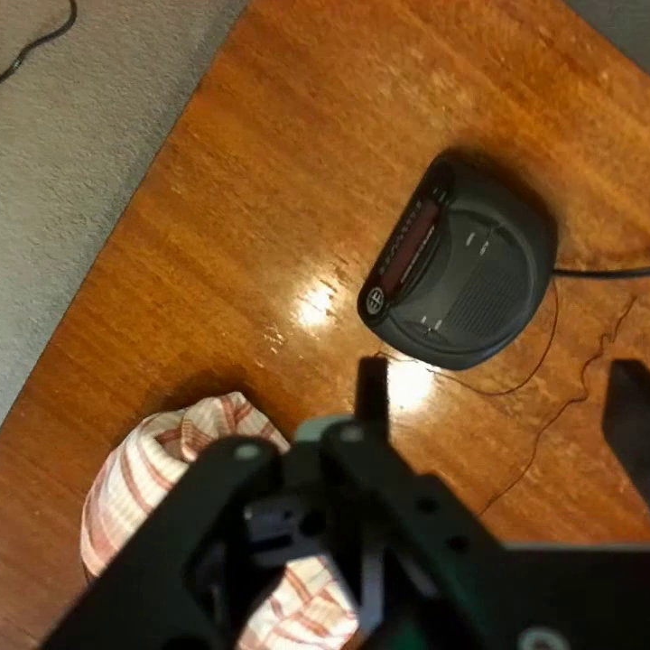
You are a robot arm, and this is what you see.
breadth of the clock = 4.4 inches
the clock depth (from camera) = 16.6 inches
